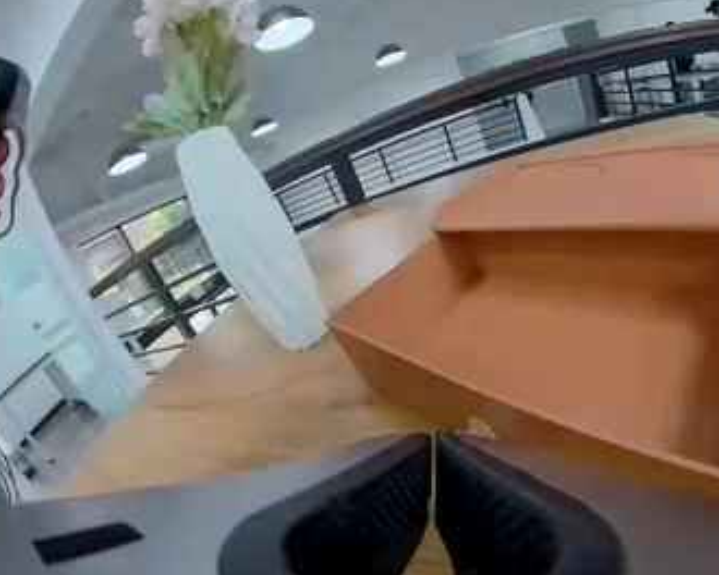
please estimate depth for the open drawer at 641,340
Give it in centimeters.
14.5 cm
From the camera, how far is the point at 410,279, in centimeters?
25.6 cm
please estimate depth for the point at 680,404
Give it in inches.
4.1 in
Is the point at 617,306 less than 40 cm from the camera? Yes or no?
yes
